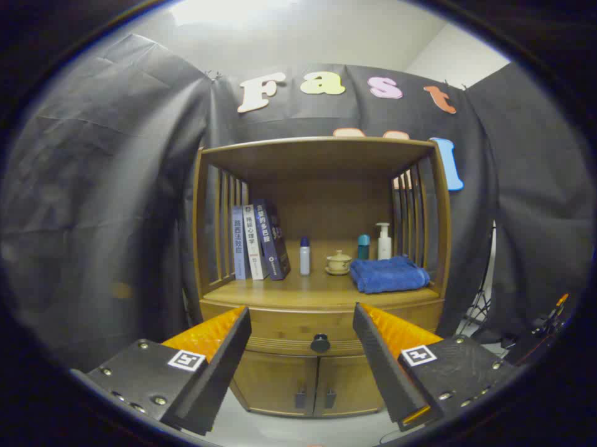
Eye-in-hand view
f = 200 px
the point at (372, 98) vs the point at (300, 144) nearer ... point at (300, 144)
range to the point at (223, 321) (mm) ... 108
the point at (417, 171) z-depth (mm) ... 474
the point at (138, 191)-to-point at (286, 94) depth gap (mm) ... 329
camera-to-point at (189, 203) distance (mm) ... 791
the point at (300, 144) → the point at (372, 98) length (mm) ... 771
